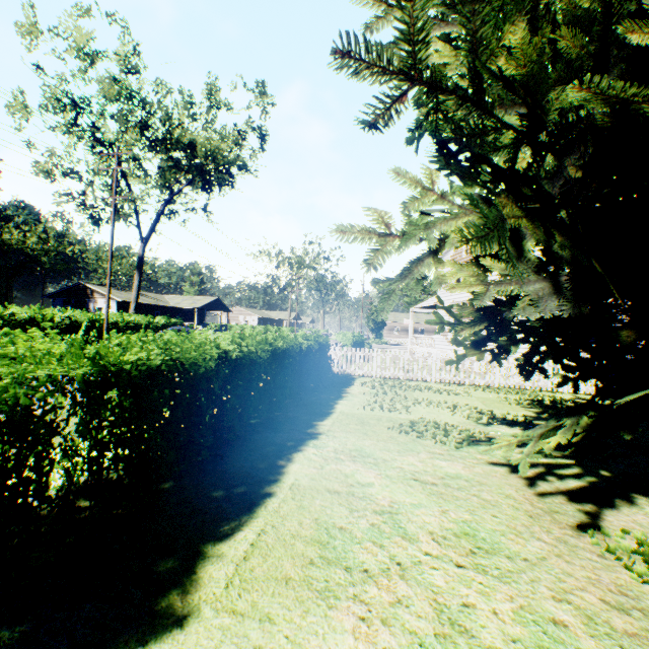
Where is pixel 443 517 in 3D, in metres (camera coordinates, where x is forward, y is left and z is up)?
(3.59, -1.32, -2.14)

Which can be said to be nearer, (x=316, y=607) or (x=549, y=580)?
(x=316, y=607)

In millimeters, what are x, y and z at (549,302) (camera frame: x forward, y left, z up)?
(3807, -2635, 256)

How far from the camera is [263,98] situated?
2395cm

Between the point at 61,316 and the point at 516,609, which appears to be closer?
the point at 516,609

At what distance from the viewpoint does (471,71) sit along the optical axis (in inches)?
84.8

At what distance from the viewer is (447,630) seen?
87.3 inches

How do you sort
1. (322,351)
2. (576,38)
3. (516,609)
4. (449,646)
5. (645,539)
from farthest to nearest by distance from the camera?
(322,351)
(645,539)
(516,609)
(576,38)
(449,646)

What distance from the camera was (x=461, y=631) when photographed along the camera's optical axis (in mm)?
2215

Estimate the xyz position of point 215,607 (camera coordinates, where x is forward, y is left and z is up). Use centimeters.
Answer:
(229, 77, -200)

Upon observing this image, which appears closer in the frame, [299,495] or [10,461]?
[10,461]

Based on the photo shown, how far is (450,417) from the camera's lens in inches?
319

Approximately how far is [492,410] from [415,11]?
901cm

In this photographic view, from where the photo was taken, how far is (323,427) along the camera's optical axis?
670 cm

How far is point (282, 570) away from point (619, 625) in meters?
2.49

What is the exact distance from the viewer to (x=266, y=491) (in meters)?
3.97

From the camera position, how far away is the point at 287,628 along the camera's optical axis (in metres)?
2.17

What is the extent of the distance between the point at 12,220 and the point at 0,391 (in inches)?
3717

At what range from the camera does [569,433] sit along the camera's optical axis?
4.43 meters

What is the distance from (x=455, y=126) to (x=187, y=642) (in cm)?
389

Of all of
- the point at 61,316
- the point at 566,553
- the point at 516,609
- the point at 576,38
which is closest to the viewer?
the point at 576,38

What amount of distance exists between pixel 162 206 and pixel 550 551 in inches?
1272

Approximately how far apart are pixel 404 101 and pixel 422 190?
2.17 m
